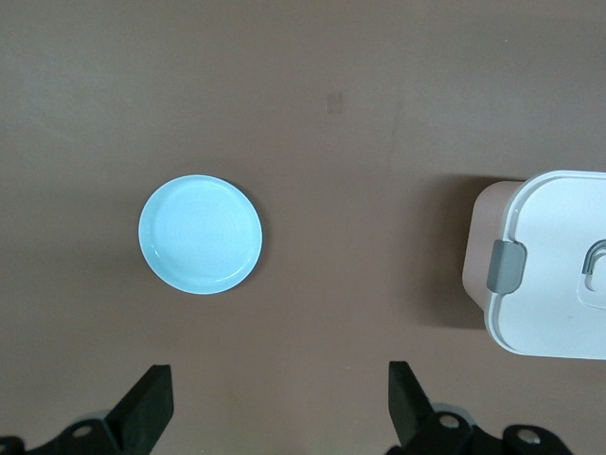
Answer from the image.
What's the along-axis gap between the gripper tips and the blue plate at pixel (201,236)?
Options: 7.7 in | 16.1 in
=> 16.1 in
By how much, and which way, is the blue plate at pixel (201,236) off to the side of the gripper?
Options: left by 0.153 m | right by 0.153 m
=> left by 0.153 m
